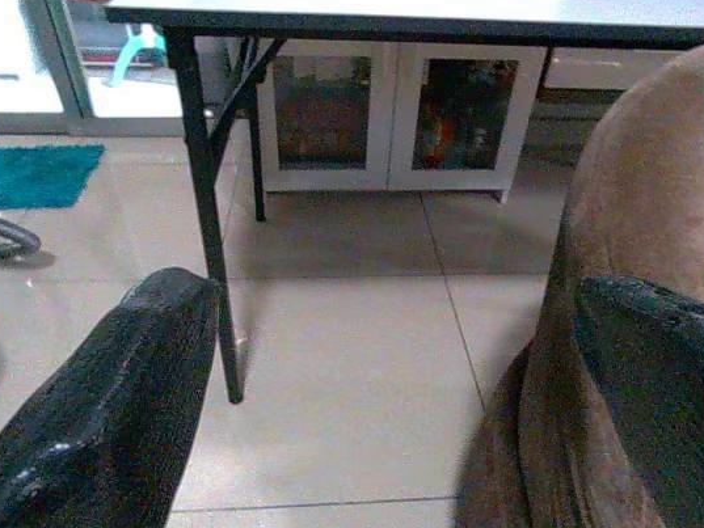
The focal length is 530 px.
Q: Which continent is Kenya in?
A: Kenya is in Africa.
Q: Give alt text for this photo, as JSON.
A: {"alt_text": "View between two black gripper fingers of a tiled floor, with a dark-legged table, a white cabinet with glass doors and a teal mat near a sliding door."}
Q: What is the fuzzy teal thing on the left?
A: It is a small rug or mat lying on the floor.
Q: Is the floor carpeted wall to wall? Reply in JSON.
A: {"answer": "no"}
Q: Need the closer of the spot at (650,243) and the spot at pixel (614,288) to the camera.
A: I'd say the spot at pixel (614,288).
